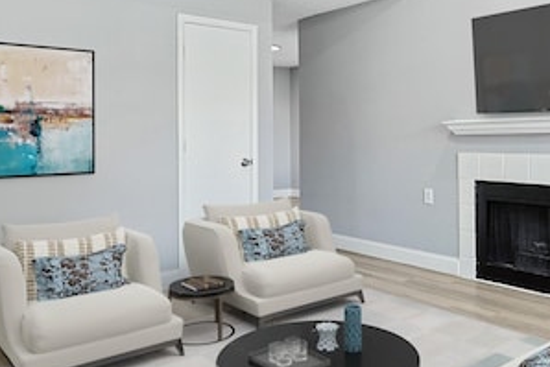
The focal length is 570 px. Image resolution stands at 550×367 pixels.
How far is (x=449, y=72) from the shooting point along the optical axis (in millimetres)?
4969

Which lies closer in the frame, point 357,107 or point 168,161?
point 168,161

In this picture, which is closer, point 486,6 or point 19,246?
point 19,246

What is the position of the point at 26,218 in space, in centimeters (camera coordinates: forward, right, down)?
(429, -173, 23)

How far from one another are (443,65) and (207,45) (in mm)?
2119

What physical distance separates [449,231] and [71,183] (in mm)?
3179

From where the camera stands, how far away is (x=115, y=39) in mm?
4554

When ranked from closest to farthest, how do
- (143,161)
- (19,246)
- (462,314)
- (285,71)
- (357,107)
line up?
(19,246)
(462,314)
(143,161)
(357,107)
(285,71)

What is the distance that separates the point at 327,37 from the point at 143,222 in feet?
9.50

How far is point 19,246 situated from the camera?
333 cm

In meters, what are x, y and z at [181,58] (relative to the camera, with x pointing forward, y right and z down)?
(4.89, -0.77, -1.08)

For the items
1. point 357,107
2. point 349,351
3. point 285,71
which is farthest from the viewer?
point 285,71

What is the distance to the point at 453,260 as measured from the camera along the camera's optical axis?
509 cm

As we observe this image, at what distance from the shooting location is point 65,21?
433 cm

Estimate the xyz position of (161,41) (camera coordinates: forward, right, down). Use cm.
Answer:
(478, -92, -119)

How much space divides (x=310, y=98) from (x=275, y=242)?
2.84m

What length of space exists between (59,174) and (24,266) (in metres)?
1.23

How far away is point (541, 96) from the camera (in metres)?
4.23

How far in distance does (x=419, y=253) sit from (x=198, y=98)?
2.49 metres

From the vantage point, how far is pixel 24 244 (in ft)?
10.9

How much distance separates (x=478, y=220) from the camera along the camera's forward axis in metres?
4.86

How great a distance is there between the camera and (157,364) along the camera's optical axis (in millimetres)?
3323
